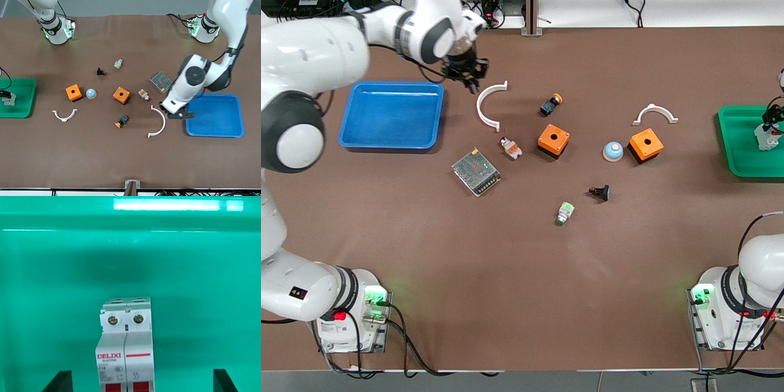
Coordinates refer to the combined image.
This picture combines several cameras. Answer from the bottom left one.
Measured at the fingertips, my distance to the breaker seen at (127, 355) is 0.023 metres.
